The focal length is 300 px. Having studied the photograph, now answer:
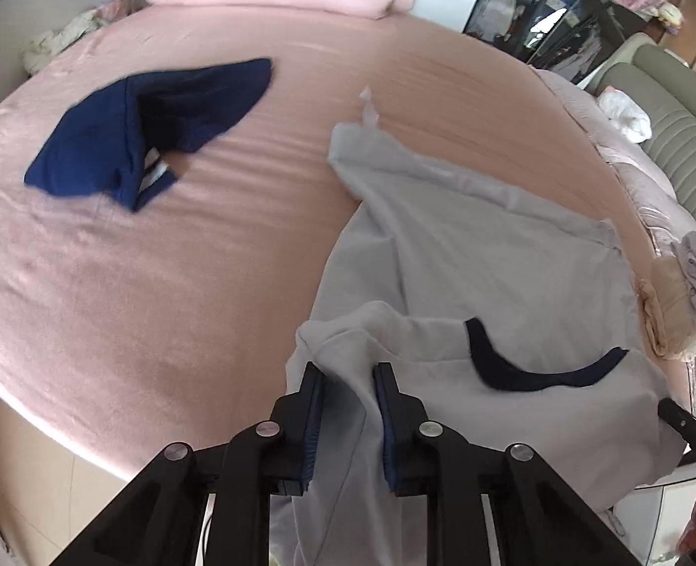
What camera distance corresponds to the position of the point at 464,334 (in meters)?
0.161

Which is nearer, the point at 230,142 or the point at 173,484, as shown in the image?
the point at 173,484

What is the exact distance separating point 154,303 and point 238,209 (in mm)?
80

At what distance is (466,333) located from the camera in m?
0.162

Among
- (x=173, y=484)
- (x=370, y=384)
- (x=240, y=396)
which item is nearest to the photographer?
(x=173, y=484)

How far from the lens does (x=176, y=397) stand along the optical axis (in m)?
0.123

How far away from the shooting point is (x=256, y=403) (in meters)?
0.132

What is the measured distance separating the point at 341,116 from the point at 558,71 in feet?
7.358

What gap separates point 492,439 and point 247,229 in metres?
0.186

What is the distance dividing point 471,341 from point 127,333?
0.192 m

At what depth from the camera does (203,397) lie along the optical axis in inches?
4.99

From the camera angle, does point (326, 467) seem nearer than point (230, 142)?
Yes

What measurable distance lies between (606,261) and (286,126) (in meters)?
0.366

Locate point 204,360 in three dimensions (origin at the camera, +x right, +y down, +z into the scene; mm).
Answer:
(-71, 38, 135)

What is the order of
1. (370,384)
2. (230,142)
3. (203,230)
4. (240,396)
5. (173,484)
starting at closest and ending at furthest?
(173,484) → (370,384) → (240,396) → (203,230) → (230,142)

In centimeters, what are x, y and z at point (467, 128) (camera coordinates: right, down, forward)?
(14.6, -19.1, 31.8)

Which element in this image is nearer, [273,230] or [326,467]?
[326,467]

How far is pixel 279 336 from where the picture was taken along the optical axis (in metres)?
0.150

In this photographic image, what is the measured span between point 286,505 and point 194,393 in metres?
0.068

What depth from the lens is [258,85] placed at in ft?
0.869

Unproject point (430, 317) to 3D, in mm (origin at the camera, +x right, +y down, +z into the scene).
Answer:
(46, 19, 164)

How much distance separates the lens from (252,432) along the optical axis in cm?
7.1

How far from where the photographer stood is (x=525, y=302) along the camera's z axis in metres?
0.190
